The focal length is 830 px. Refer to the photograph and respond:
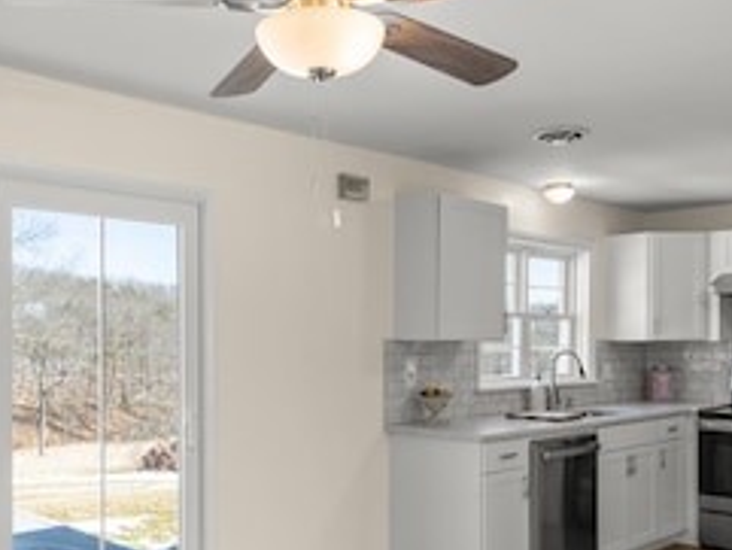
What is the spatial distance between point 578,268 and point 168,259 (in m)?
3.46

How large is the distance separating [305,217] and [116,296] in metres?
1.10

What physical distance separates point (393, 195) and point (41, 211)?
2021 millimetres

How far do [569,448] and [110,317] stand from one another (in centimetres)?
269

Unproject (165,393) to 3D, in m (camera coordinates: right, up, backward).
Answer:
(-0.90, -0.53, -3.62)

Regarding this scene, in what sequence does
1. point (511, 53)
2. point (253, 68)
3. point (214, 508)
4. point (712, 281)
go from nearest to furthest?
point (253, 68), point (511, 53), point (214, 508), point (712, 281)

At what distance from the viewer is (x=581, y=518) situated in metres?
4.74

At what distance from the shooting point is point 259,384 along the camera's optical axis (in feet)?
12.8

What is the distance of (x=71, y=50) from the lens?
9.70ft

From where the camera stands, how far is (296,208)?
13.6 ft

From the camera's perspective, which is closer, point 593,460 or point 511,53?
point 511,53

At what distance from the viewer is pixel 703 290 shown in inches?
235

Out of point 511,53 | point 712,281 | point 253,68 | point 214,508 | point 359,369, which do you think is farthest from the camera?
point 712,281

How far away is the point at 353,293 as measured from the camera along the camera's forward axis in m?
4.41

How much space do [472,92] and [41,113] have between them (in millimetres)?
1730

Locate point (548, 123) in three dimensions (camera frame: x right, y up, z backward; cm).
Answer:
(84, 70, -397)

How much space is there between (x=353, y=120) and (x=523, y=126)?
0.82 meters

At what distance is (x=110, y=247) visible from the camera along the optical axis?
3466 mm

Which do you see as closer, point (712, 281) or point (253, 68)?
point (253, 68)

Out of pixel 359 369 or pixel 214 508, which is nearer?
pixel 214 508

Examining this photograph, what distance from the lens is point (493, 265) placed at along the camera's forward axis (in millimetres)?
4827

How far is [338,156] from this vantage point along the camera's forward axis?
434cm

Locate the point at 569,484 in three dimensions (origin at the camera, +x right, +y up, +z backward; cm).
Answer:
(114, -119, -466)
